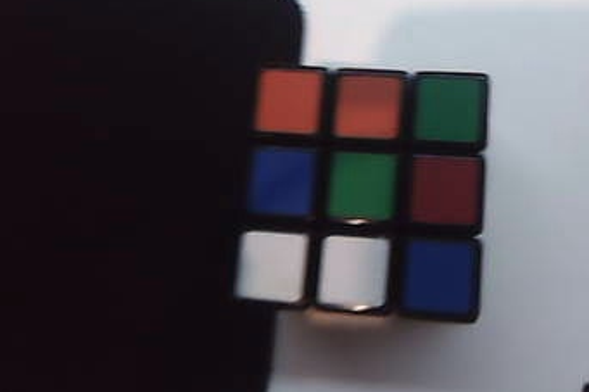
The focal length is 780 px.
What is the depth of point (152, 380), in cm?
23.6
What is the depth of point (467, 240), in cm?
18.2
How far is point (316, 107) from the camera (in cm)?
19.2
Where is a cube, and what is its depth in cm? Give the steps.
Location: (363, 177)
Edges: (360, 220), (363, 153)
Span in pixels = √((363 - 360)² + (220 - 153)²) = 67 px
Actual span ≈ 1.6 cm
Distance = focal length × actual span / span in pixels = 780 × 1.6 / 67 = 18.6 cm
